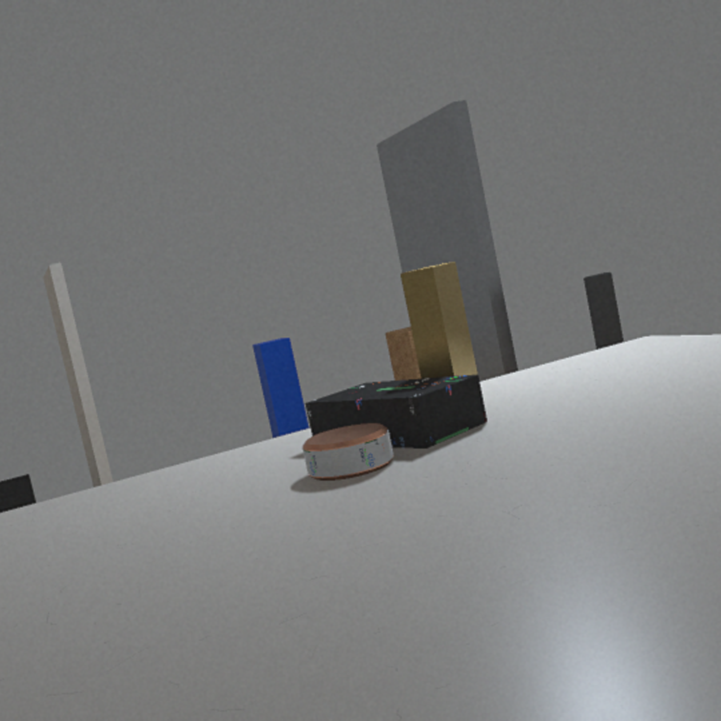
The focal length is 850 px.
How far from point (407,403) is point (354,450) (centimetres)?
9.7

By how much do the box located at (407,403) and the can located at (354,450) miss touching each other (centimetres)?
2.8

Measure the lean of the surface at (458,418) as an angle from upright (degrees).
0

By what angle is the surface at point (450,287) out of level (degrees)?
90

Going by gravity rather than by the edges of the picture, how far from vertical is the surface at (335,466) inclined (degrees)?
0

